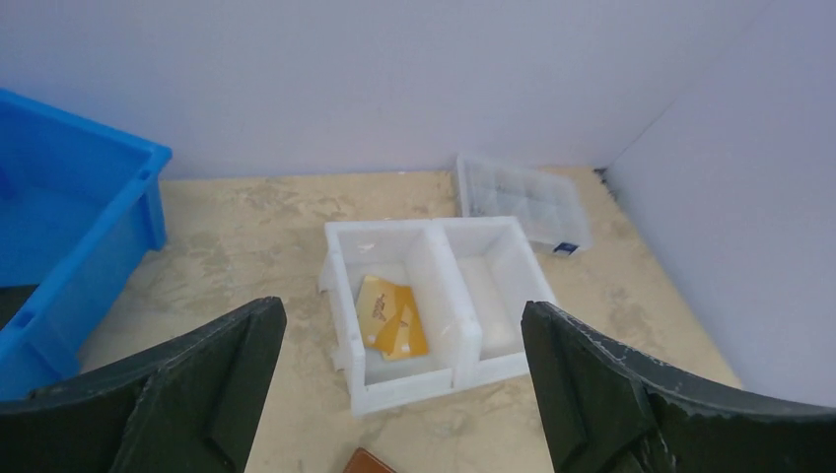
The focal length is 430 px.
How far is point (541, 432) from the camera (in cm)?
47.2
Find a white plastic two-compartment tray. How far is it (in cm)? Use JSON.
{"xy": [431, 225], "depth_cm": 47.9}
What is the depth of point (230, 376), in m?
0.107
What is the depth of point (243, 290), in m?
0.441
